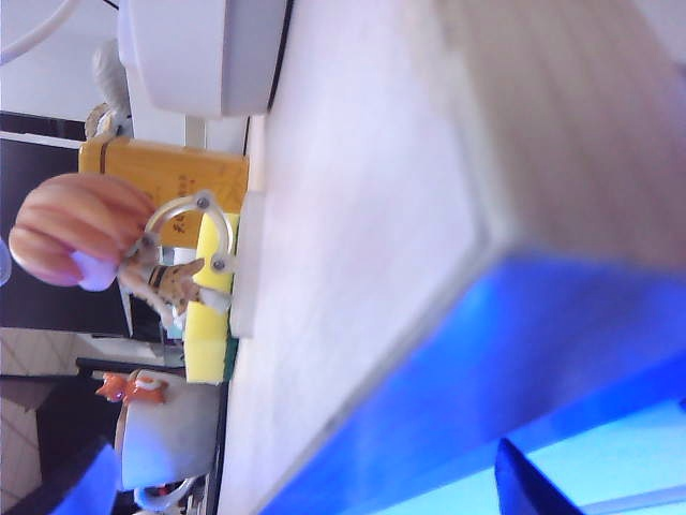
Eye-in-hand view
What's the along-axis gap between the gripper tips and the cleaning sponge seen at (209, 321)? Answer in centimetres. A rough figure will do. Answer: 17cm
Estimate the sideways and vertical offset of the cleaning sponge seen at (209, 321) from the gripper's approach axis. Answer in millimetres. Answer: 81mm left, 110mm down
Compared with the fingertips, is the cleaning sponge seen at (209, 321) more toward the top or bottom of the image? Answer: top
